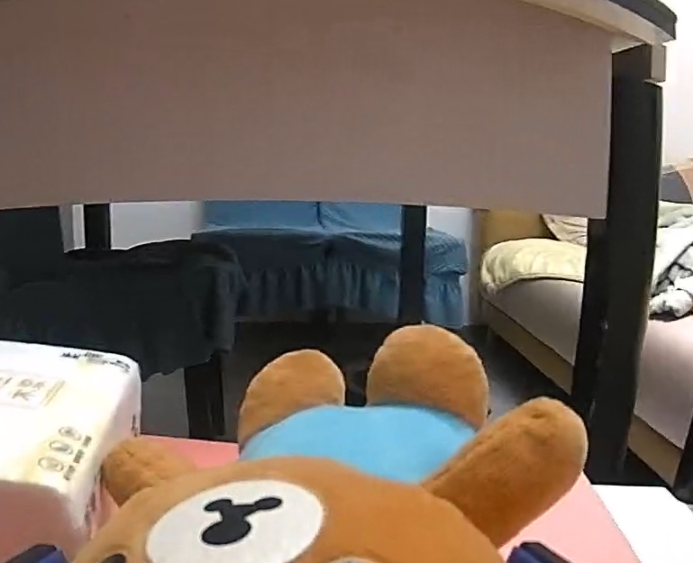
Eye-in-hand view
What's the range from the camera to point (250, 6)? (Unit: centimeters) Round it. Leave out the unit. 43
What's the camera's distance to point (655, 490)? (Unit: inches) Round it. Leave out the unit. 15
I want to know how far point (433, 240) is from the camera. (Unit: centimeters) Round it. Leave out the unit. 170
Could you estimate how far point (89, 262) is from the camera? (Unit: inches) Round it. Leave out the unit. 42
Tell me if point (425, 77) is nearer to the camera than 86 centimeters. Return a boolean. true
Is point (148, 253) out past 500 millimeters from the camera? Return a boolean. true
